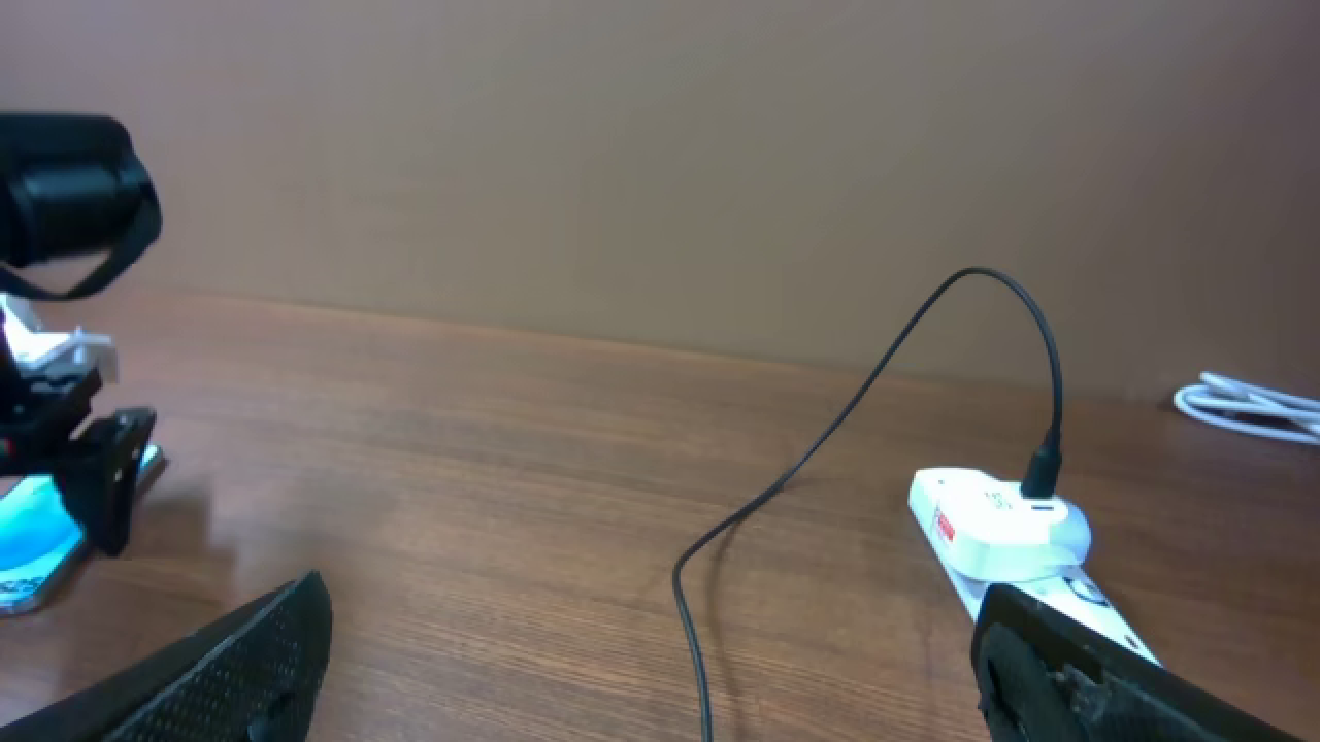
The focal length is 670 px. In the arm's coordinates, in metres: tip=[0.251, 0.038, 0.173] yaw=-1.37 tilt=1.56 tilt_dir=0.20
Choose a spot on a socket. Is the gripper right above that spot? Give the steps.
Socket: at (1013, 524)
Spot straight below the gripper: below the picture
Error right in the picture: about 0.181 m
Error up in the picture: about 0.196 m
Picture right, in the arm's axes = (cos(yaw), sin(yaw)) = (cos(-1.37), sin(-1.37)) = (0.199, -0.980)
Picture up, in the arm's axes = (-sin(yaw), cos(yaw)) = (0.980, 0.199)
Move = error right * picture right + error up * picture up = 0.181 * (0.199, -0.980) + 0.196 * (0.980, 0.199) = (0.228, -0.138) m
New position = tip + move = (0.251, 0.038) + (0.228, -0.138) = (0.479, -0.100) m
Distance to move = sqrt(0.228^2 + (-0.138)^2) = 0.267 m
Lined up (within 0.02 m)? 0.267 >= 0.02, so no
